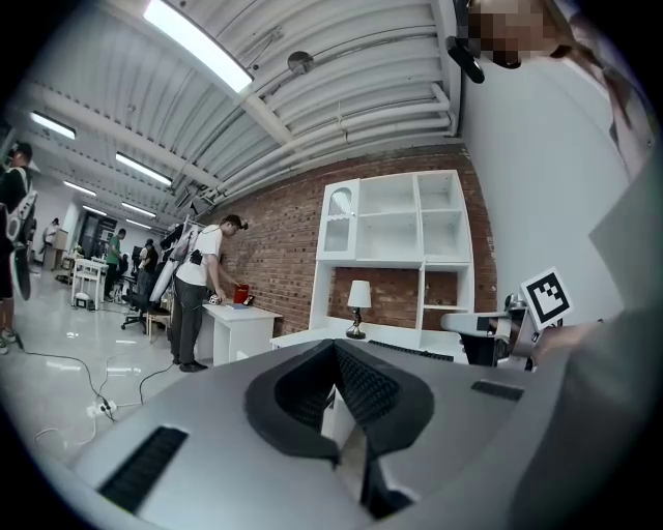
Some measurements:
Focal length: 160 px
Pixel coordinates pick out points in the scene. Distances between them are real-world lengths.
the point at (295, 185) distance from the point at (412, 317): 1.96 m
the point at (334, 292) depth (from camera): 1.36 m
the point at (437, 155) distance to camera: 1.15 m
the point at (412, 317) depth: 1.05 m
